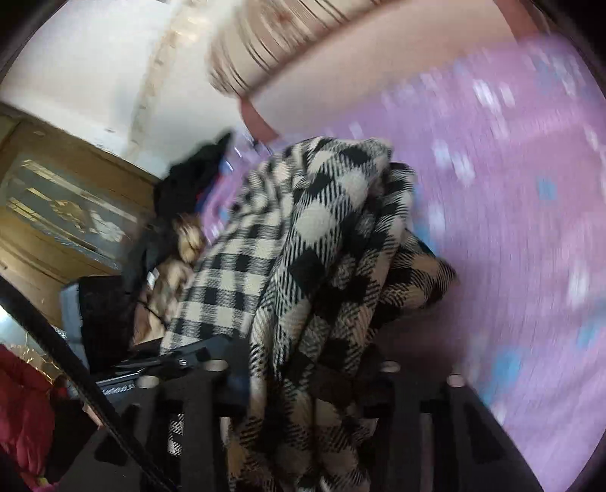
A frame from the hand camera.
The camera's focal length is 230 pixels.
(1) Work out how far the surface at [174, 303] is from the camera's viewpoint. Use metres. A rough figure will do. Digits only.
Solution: 0.50
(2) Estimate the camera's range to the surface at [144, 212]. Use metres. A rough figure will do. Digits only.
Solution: 1.09
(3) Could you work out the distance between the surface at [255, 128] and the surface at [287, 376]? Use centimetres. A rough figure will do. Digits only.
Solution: 62
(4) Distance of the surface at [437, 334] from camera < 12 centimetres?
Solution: No
